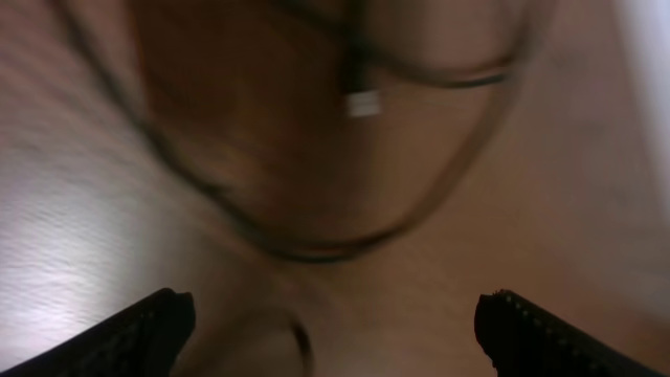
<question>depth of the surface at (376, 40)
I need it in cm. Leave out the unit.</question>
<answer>20.0</answer>
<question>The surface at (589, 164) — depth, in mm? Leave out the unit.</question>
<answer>367</answer>
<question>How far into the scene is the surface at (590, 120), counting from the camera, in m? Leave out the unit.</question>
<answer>0.343</answer>
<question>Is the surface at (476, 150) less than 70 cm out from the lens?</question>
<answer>yes</answer>
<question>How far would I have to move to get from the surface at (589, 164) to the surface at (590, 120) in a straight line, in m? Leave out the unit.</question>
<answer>0.052</answer>
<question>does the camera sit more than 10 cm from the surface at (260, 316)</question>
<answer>yes</answer>
